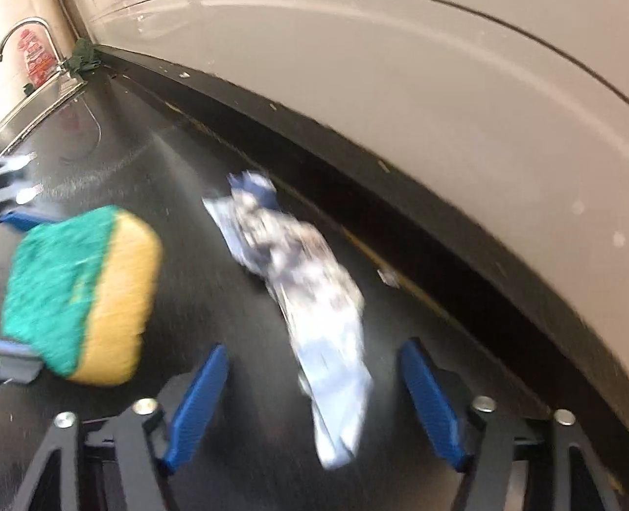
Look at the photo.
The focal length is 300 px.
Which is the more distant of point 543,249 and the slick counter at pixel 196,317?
slick counter at pixel 196,317
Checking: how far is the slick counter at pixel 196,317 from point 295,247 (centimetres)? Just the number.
6.1
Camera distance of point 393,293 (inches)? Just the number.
5.2
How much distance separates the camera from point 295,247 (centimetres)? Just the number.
11.7
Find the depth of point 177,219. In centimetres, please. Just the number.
16.6
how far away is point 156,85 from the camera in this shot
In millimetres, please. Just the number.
237
